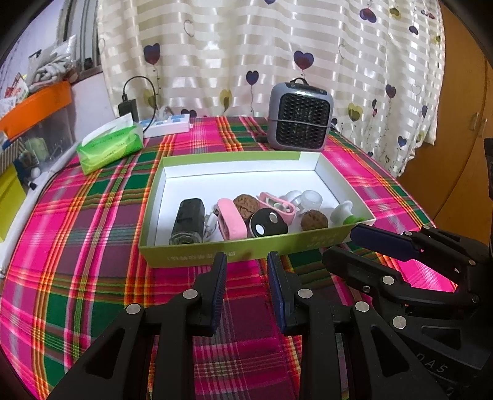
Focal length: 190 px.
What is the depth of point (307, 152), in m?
0.27
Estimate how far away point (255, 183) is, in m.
0.26
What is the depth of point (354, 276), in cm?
8.8
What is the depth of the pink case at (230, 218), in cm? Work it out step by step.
Actual size ≈ 2.4 cm
Endpoints: (218, 221), (241, 216)
Size in the image = sqrt((241 - 218)^2 + (221 - 216)^2) = 24 px
Depth = focal length * actual size / size in the image = 190 * 2.4 / 24 = 19.0 cm
